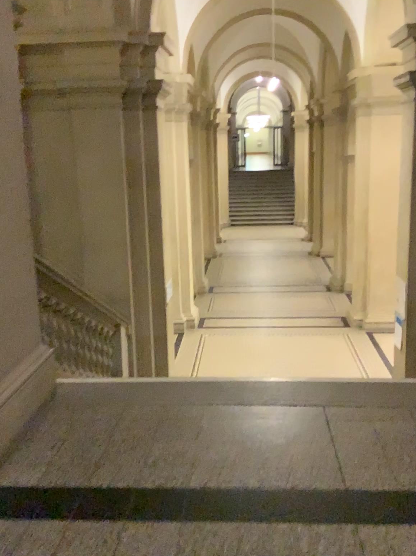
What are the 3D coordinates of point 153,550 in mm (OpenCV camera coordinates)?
(-176, 882, 1911)

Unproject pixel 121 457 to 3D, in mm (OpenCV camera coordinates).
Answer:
(-364, 755, 2456)

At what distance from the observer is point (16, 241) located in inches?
105

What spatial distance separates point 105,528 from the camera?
2.01 meters

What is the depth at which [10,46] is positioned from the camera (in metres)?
2.63

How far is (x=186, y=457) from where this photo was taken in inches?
96.1

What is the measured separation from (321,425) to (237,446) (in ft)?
1.44

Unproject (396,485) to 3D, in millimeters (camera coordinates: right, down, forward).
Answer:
(718, 783, 2202)

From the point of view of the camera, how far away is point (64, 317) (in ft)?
15.3

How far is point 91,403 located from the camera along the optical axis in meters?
2.94

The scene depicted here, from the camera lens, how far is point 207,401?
294cm

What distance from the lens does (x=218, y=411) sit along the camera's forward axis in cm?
284

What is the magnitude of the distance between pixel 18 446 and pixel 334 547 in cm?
140

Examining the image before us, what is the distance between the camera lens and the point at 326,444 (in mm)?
2511
